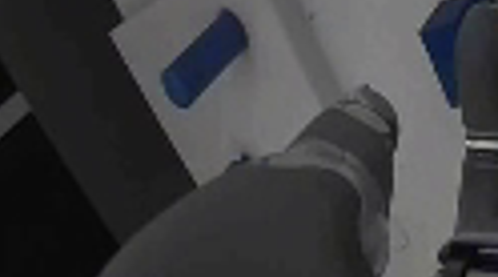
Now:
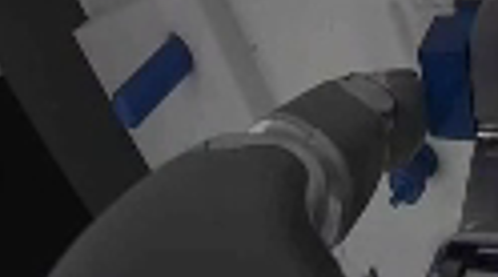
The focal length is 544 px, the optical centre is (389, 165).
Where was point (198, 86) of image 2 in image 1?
[253, 61]
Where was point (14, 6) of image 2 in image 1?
[43, 24]
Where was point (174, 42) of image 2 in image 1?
[225, 18]
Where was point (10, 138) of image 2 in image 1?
[38, 175]
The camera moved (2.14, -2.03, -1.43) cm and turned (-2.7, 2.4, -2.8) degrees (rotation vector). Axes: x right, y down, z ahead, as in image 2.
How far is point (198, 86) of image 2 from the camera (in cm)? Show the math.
In image 1: (253, 61)
Lens distortion: too large to triangulate
Estimated depth: about 24.7 cm
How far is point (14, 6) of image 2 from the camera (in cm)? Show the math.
In image 1: (43, 24)
Lens distortion: too large to triangulate
Estimated depth: about 42.6 cm
